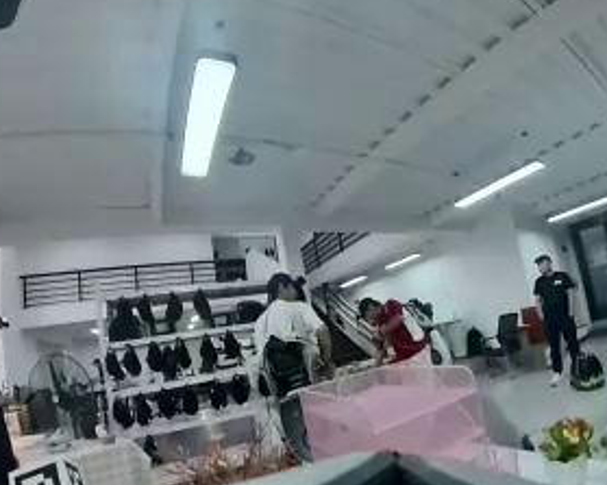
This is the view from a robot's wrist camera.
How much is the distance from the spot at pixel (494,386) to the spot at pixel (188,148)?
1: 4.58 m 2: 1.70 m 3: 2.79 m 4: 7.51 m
1: 4.58 m
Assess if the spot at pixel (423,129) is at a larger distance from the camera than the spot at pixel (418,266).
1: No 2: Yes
1: No
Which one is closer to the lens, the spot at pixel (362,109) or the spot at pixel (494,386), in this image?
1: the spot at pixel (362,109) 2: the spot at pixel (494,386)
1: the spot at pixel (362,109)
